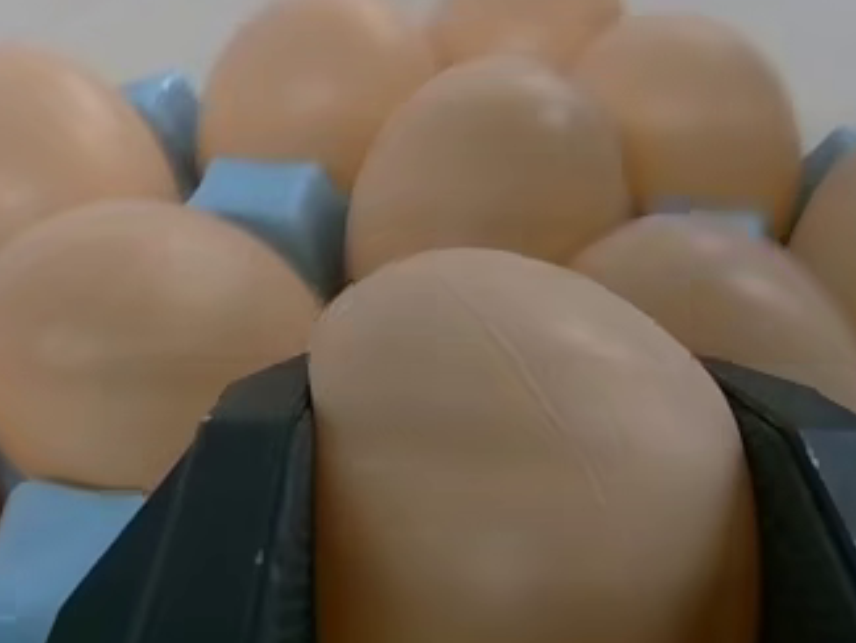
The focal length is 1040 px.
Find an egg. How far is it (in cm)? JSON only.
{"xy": [514, 507], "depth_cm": 7.6}
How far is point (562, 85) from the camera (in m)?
0.156
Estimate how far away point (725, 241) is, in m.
0.143
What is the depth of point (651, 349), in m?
0.085
